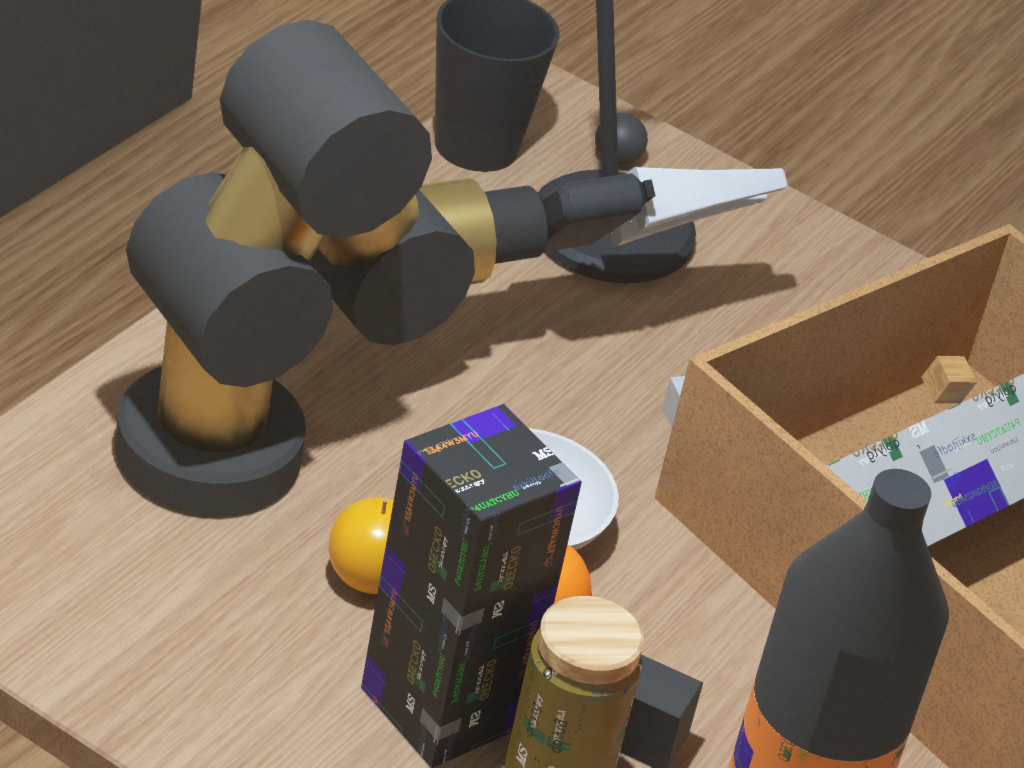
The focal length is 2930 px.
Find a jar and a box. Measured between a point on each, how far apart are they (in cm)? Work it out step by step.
Jar: pixel (577, 687), depth ≈ 163.2 cm
Box: pixel (466, 580), depth ≈ 161.6 cm
Gap in the image plane ≈ 8.6 cm
Depth gap = 163.2 - 161.6 = 1.6 cm
Total distance = √(gap in the image plane² + depth gap²) = √(8.6² + 1.6²) = 8.7 cm
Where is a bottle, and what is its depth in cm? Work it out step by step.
Pixel: (850, 641)
Opposite edges: (777, 607), (936, 654)
Span in pixels = √((936 - 777)² + (654 - 607)²) = 166 px
Actual span ≈ 8.6 cm
Distance = focal length · actual span / span in pixels = 2930 · 8.6 / 166 = 151.8 cm
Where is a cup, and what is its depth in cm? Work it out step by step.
Pixel: (489, 78)
Opposite edges: (435, 84), (541, 86)
Span in pixels = √((541 - 435)² + (86 - 84)²) = 106 px
Actual span ≈ 7.8 cm
Distance = focal length · actual span / span in pixels = 2930 · 7.8 / 106 = 215.6 cm
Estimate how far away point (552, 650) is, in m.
1.63
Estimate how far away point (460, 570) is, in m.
1.62
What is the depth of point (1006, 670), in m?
1.71
